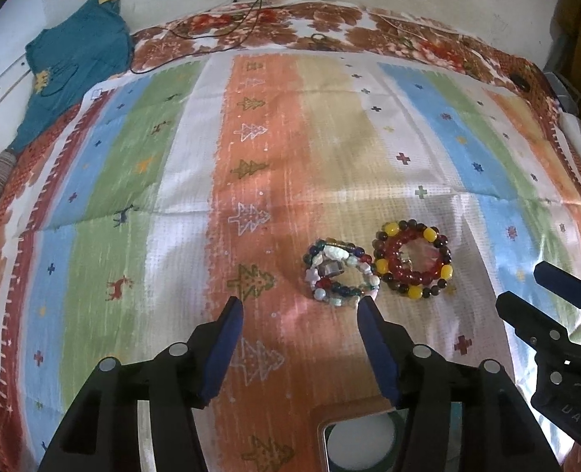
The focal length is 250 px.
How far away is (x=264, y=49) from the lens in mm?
456

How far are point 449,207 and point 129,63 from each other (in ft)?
2.550

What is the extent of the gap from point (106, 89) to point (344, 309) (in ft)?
2.241

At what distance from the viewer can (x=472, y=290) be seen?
0.675ft

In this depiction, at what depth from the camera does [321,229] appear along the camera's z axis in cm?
24.3

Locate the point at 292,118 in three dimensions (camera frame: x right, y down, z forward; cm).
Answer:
(0.2, -16.1, 32.2)

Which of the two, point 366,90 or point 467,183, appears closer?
point 467,183

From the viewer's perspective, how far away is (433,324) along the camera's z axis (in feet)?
0.642

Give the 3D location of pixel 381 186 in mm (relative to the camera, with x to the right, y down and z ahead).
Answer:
(100, -55, 263)

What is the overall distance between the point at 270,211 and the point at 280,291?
8.2 centimetres

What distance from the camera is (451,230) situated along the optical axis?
239mm

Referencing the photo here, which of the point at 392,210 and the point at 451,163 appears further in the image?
the point at 451,163

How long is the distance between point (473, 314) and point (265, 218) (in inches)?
9.12

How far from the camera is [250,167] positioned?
0.278 metres

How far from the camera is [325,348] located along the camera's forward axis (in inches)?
7.48

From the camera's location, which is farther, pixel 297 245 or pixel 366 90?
pixel 366 90

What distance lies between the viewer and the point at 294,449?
0.143 metres
